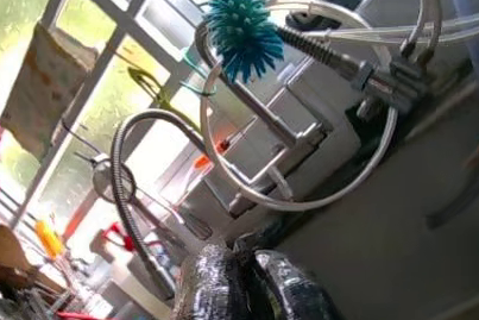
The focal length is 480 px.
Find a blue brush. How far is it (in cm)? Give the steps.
Pixel: (246, 39)
Edge pixels: (208, 25), (265, 3)
Size in the image = sqrt((265 - 208)**2 + (25 - 3)**2) = 61 px
Real size ~ 5.2 cm
Distance = focal length * real size / size in the image = 480 * 5.2 / 61 = 40.9 cm
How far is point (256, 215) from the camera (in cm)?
69.7
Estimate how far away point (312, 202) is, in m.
0.590
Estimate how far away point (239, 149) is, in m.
0.684
